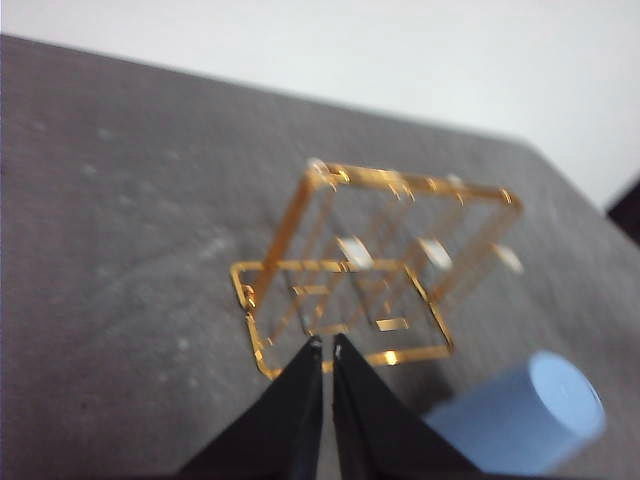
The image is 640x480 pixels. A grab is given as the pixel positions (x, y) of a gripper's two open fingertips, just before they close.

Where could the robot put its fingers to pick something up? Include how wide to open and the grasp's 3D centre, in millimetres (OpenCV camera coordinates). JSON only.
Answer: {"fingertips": [[414, 198], [430, 223]], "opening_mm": 32, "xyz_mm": [83, -27, 400]}

